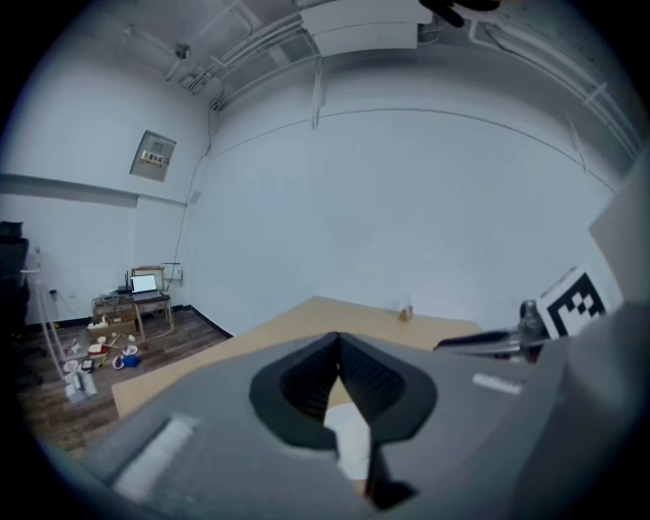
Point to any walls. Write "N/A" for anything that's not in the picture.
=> (405, 203)
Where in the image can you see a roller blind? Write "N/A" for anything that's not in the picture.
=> N/A
